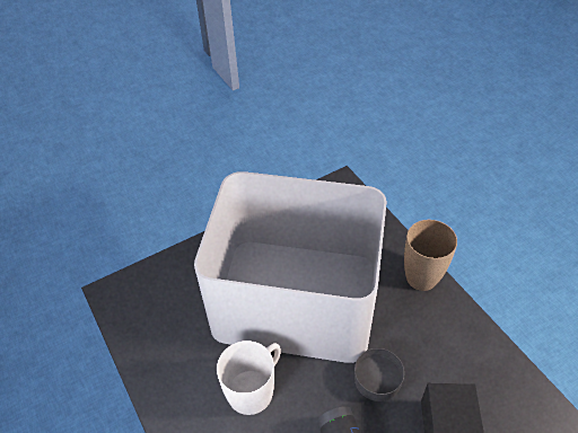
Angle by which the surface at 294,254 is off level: 1 deg
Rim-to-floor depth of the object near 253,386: 0.099 metres
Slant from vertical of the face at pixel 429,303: 90 deg
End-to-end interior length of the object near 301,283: 0.288 metres
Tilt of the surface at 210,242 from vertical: 0 deg
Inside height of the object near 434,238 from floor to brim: 0.120 metres
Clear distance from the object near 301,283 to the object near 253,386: 0.019 metres
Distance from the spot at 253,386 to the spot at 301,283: 0.230 metres
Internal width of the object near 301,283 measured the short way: 0.233 metres
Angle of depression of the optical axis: 50 deg
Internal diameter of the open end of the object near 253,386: 0.090 metres
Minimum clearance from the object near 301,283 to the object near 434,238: 0.046 metres
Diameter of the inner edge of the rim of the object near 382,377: 0.083 metres
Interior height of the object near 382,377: 0.027 metres
